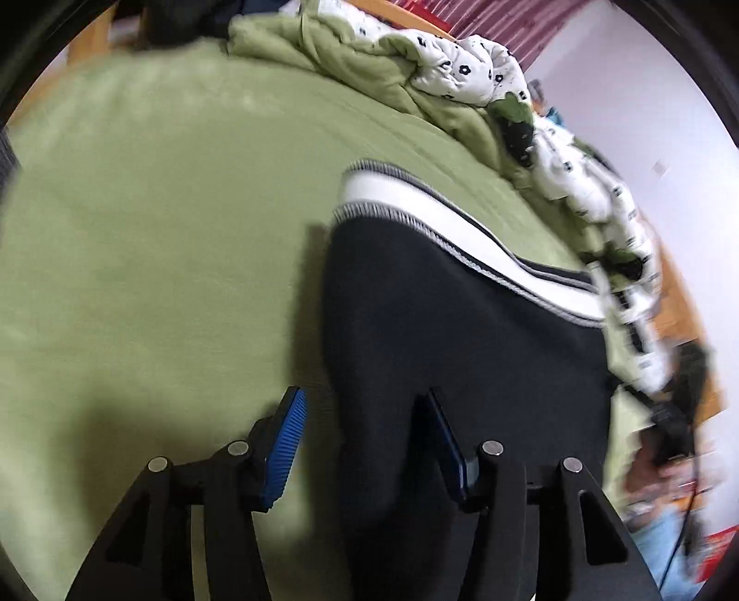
depth from camera for the point at (222, 337)
A. 13.3 centimetres B. 28.2 centimetres C. 59.8 centimetres
A
Where along the depth axis is the point at (484, 162), counting from the camera?
A. 27.3 centimetres B. 57.0 centimetres
B
What's the z-distance of the point at (540, 474) from the camera?
A. 6.6 centimetres B. 22.1 centimetres C. 40.5 centimetres D. 12.0 centimetres
A
Checking: how far is the point at (195, 127) from my camera right now?
A. 9.3 centimetres B. 28.4 centimetres C. 13.5 centimetres D. 19.6 centimetres
D
Camera distance of the point at (405, 531)?
A. 21.1 centimetres B. 9.7 centimetres
B
Distance of the point at (490, 101) from the lens?
A. 32.7 centimetres B. 22.5 centimetres C. 69.4 centimetres D. 47.6 centimetres
D
The point at (405, 531) to the point at (490, 101), how far?
A. 77.4 centimetres B. 40.3 centimetres
A
Depth reading at the point at (425, 358)?
A. 14.1 centimetres B. 4.7 centimetres C. 8.2 centimetres
A
